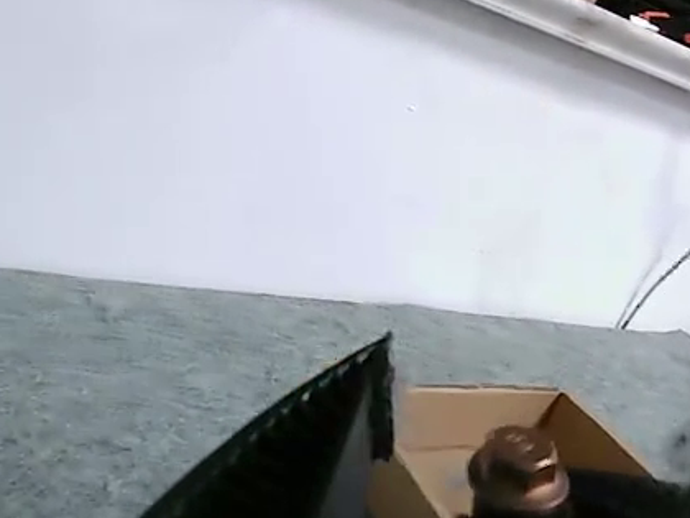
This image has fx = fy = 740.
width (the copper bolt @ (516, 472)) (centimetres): 1.9
